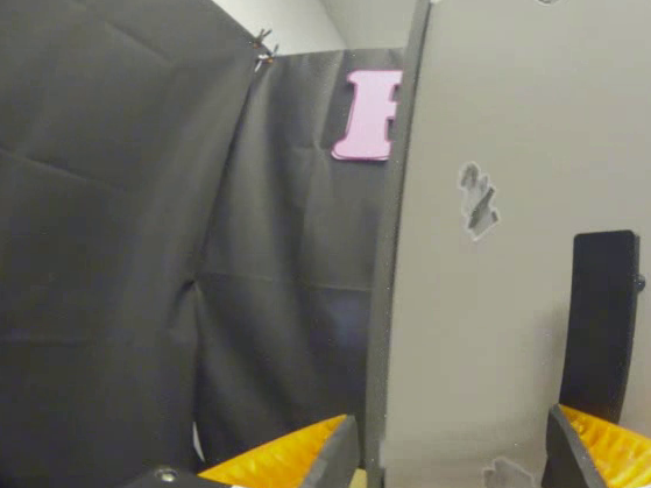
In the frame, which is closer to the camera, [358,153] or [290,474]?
[290,474]

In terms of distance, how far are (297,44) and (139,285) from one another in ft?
8.297

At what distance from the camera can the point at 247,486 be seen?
0.088 m

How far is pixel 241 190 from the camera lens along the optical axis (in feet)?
3.939

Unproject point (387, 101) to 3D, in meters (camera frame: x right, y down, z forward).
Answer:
(0.178, -0.525, 1.124)

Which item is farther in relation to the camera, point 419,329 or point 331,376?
point 331,376

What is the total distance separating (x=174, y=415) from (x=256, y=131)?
1.084 metres

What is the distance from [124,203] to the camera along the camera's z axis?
0.926 metres

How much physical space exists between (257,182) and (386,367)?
0.957 meters

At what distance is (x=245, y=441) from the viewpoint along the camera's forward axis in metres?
1.036

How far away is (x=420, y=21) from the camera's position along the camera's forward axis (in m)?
0.398

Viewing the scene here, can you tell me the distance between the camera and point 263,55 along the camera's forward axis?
4.547 ft

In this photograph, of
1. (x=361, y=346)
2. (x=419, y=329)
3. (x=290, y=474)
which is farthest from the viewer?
(x=361, y=346)

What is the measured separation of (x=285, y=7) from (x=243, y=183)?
7.064ft

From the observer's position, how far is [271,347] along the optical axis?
3.450 ft

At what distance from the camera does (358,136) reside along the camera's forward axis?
1127 mm

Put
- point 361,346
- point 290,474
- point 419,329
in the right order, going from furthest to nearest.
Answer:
point 361,346, point 419,329, point 290,474

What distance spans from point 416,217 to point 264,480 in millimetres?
294

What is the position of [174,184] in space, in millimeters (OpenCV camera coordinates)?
(-479, -193, 1075)

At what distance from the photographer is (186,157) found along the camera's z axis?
3.651 feet

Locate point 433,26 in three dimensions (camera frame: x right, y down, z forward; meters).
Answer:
(0.114, -0.313, 0.381)

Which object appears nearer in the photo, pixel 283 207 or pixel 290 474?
pixel 290 474

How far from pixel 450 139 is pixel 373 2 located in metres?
3.333
